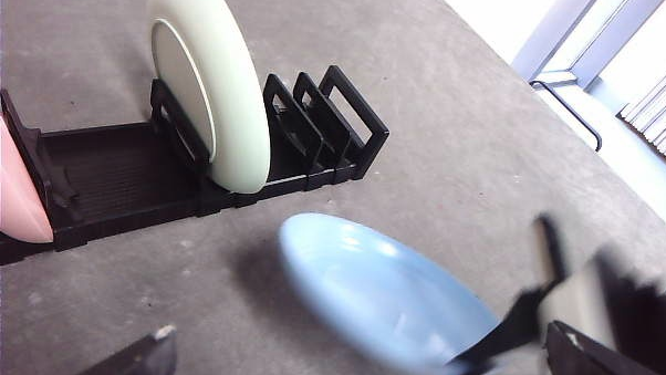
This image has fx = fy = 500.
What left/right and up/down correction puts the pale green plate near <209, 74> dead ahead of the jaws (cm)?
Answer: 11.2 cm left; 4.1 cm up.
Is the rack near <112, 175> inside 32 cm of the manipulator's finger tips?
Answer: No.
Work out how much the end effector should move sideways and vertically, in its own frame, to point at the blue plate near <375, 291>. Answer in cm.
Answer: 1.1 cm right; 14.4 cm down.
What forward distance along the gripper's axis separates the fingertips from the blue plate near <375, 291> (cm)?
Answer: Roughly 28.6 cm.
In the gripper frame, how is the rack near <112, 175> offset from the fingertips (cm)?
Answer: 23.5 cm left; 5.6 cm down; 35.2 cm forward.
